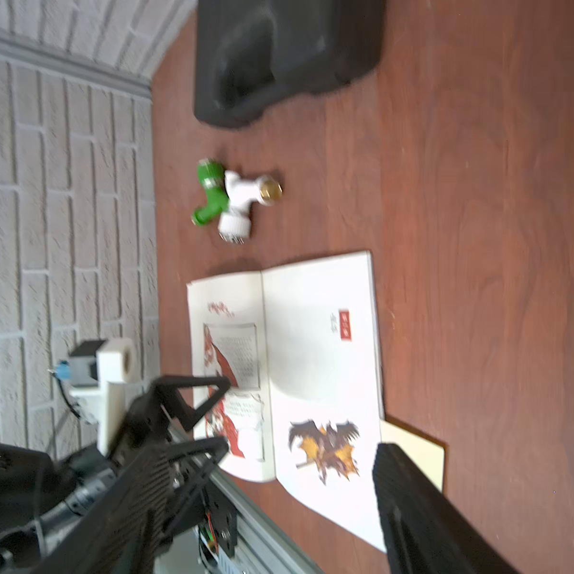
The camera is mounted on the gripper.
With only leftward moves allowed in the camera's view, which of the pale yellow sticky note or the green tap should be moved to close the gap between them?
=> The pale yellow sticky note
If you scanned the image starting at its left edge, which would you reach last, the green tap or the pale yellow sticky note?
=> The pale yellow sticky note
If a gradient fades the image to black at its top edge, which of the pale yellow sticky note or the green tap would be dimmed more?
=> The green tap
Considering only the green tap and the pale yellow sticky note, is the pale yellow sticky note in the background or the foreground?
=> The foreground
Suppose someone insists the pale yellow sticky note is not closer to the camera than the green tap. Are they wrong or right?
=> Wrong
